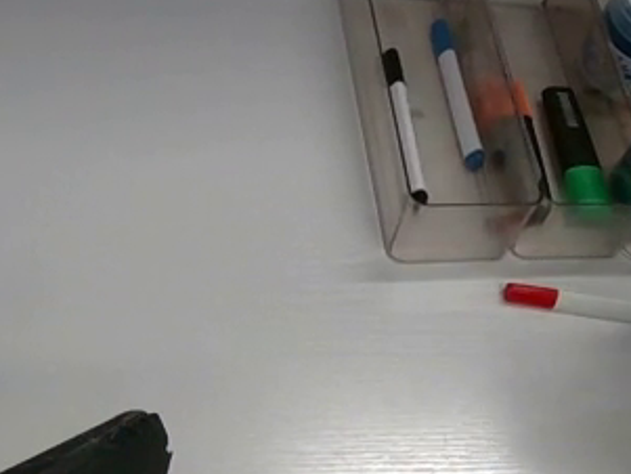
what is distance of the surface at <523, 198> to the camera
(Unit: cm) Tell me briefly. The surface at <523, 198> has a depth from the camera of 47.0 centimeters.
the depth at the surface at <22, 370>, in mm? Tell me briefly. The surface at <22, 370> sits 419 millimeters from the camera.
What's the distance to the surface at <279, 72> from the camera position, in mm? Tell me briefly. The surface at <279, 72> is at a depth of 553 millimeters.
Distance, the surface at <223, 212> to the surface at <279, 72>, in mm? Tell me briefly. The surface at <223, 212> and the surface at <279, 72> sit about 117 millimeters from each other.
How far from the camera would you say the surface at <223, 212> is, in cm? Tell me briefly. From the lens, the surface at <223, 212> is about 48.7 centimeters away.
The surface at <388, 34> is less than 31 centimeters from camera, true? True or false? False.
